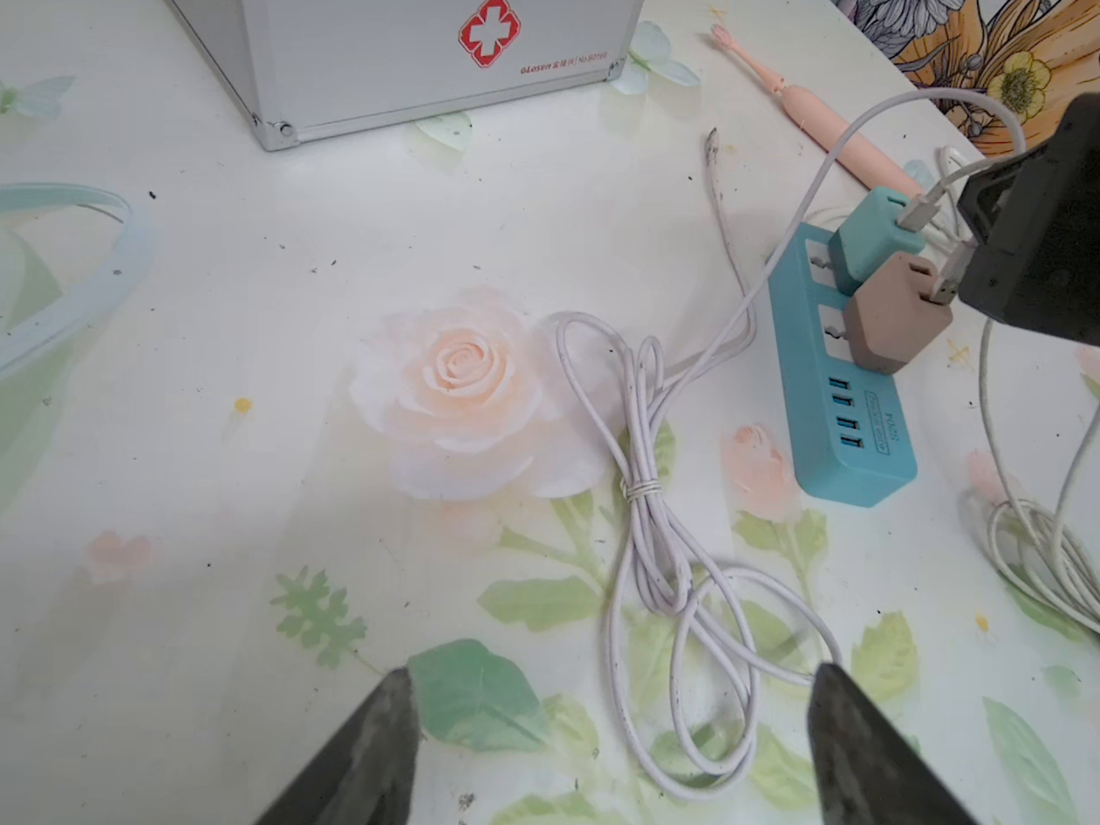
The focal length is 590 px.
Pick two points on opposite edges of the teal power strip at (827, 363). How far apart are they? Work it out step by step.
Physical span ~ 15.5 cm
Edges: (793, 237), (866, 506)
Span in pixels = sqrt((866 - 793)**2 + (506 - 237)**2) = 279 px
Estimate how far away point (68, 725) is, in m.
0.171
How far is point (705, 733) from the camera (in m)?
0.226
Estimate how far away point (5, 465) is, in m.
0.198
